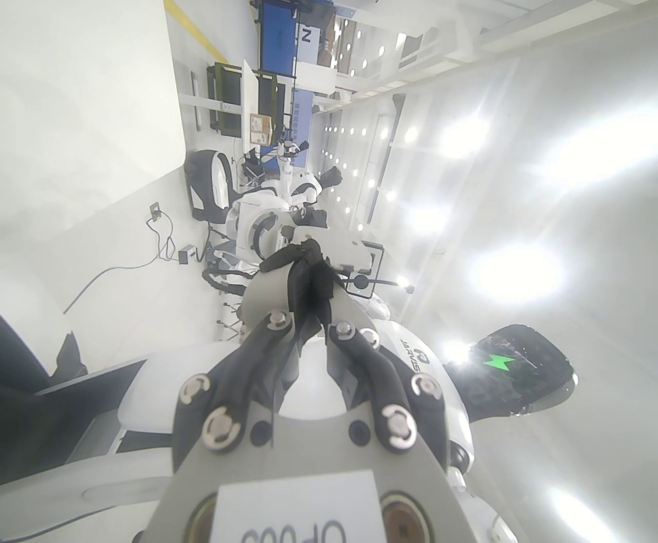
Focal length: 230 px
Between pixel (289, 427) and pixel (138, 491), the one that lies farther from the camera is pixel (138, 491).
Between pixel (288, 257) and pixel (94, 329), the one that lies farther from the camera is pixel (94, 329).
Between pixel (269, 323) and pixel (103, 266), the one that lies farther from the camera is pixel (103, 266).
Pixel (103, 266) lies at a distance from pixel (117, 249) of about 143 millimetres.
